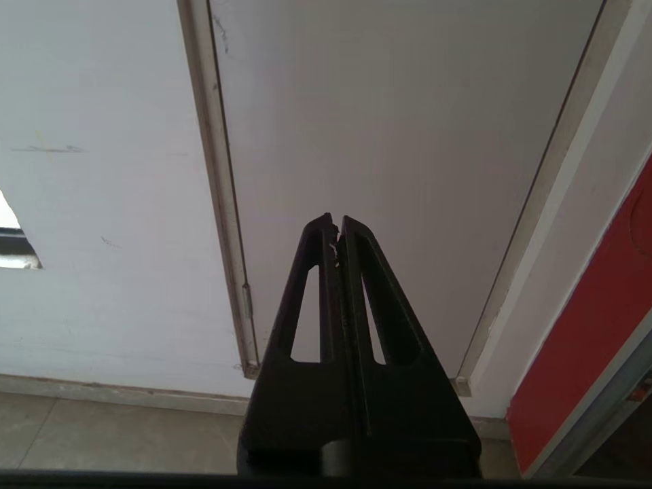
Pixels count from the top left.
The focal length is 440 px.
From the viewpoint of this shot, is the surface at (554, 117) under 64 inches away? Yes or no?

Yes

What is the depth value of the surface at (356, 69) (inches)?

25.2 inches

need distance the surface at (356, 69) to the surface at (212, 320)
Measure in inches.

24.2 inches

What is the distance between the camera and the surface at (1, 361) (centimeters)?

116.0 centimeters

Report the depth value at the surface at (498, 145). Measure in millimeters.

704 millimeters

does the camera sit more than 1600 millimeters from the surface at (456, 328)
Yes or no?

No

